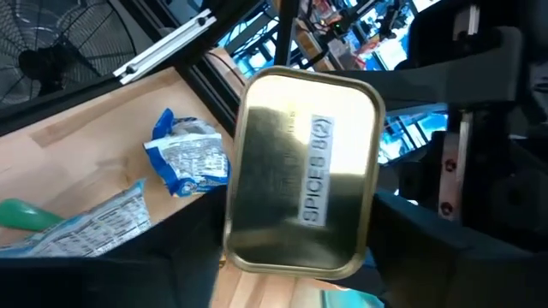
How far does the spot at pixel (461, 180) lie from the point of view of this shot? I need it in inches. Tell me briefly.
Its depth is about 4.8 inches.
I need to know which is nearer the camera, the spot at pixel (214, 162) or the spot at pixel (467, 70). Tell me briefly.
The spot at pixel (467, 70), by the look of it.
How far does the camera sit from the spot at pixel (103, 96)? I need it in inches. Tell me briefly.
That's 12.4 inches.
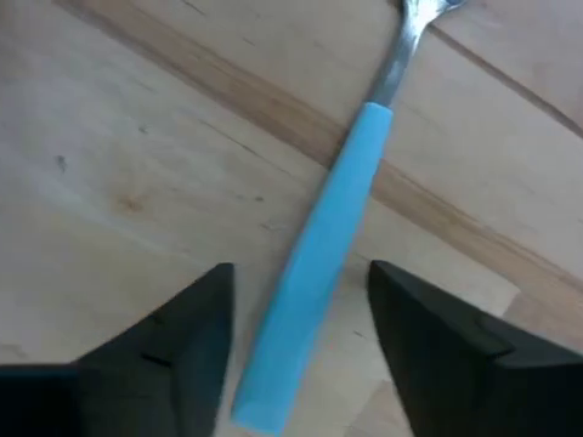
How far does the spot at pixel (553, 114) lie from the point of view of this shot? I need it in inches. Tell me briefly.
Its depth is about 4.3 inches.
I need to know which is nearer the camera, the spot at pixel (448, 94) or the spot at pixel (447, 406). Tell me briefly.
The spot at pixel (447, 406), by the look of it.
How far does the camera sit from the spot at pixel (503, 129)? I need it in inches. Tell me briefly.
That's 4.2 inches.
